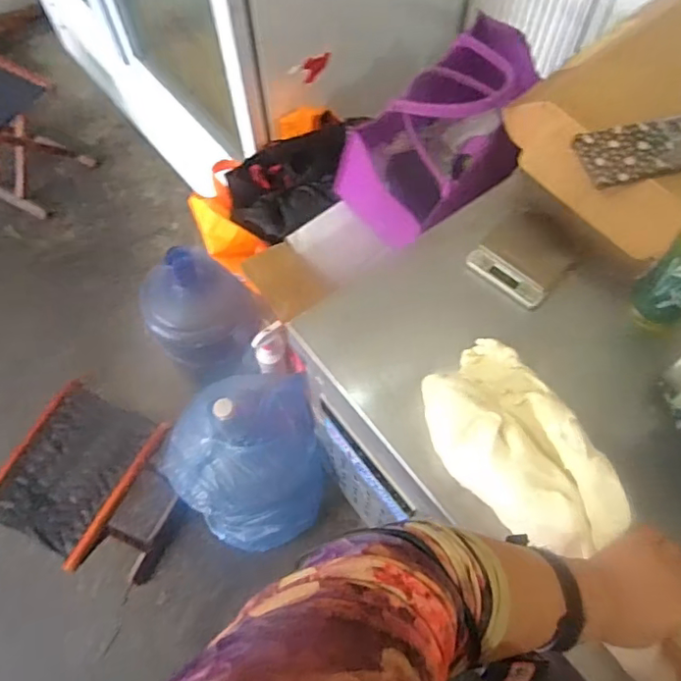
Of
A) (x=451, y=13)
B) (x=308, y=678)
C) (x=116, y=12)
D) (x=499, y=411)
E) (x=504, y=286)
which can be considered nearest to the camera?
(x=308, y=678)

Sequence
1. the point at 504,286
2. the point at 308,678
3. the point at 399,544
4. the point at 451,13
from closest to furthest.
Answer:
the point at 308,678 < the point at 399,544 < the point at 504,286 < the point at 451,13

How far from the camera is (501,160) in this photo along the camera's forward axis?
78.6 cm

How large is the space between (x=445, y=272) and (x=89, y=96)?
5.738ft

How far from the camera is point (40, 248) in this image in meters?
1.75

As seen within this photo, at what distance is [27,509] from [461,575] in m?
1.03

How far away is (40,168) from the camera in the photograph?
1.86 meters

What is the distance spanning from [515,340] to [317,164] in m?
0.54

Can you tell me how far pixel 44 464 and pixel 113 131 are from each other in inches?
48.61

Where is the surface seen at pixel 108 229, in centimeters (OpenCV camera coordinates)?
(-68.0, -32.2, 175.4)

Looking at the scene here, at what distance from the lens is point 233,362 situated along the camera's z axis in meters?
1.29

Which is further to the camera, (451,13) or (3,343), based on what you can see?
(3,343)

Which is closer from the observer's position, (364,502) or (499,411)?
(499,411)

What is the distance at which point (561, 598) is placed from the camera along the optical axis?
0.39 metres

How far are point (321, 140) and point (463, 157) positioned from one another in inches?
13.83

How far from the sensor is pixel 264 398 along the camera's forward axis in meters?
1.04

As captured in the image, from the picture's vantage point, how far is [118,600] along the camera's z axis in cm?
126.8

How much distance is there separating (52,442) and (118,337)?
0.57m

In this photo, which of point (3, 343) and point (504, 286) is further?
point (3, 343)

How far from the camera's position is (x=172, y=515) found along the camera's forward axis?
4.462 feet

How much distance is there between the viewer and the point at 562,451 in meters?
0.54

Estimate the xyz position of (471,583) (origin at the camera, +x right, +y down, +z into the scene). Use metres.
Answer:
(0.080, 0.148, 0.332)

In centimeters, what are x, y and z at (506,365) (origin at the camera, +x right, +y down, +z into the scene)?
(18.5, 2.9, 61.6)
